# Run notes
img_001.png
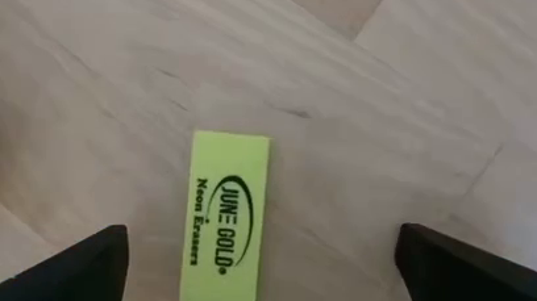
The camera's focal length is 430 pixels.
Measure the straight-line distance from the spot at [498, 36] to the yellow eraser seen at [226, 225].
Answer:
8.3 cm
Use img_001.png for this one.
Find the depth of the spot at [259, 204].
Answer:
10.7 cm
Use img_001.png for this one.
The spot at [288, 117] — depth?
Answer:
11.4 cm
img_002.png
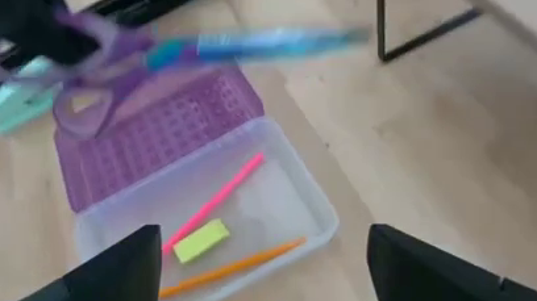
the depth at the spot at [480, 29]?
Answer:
45.4 cm
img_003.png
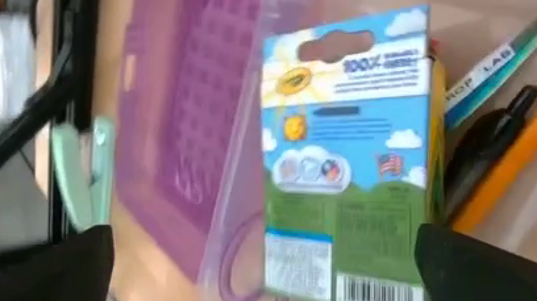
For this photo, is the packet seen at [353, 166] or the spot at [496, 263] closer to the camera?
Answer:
The spot at [496, 263]
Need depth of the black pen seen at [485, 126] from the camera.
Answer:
16.8 cm
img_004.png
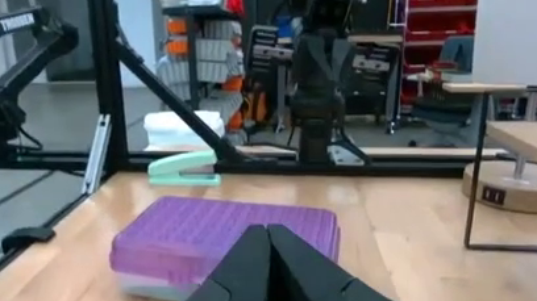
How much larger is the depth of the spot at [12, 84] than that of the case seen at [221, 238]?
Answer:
33.7 cm
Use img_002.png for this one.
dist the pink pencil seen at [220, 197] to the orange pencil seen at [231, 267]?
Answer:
7.0 cm
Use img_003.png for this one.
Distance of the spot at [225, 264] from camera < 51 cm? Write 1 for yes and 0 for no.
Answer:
1
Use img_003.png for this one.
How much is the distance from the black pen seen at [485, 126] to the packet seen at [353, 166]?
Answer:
5.1 cm
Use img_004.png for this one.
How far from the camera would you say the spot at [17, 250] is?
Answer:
47.6 cm
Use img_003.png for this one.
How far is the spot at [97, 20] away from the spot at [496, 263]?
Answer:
40.8 cm
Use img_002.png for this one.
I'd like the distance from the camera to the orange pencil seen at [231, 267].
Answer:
36.0 cm
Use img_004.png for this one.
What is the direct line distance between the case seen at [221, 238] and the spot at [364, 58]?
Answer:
29.7 cm
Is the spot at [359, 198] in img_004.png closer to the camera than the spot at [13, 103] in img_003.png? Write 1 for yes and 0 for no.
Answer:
1
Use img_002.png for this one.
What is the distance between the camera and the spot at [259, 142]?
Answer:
41.9 cm
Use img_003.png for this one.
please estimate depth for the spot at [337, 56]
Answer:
17.3 cm
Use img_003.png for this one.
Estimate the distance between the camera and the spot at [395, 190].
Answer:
15.6 cm
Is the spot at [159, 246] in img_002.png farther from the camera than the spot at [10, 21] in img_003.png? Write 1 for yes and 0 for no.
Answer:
0
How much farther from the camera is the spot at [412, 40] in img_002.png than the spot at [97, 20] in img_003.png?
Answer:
6.1 cm
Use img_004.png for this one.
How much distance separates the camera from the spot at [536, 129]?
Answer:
44.4 cm
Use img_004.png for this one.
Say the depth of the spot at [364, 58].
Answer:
54.7 cm
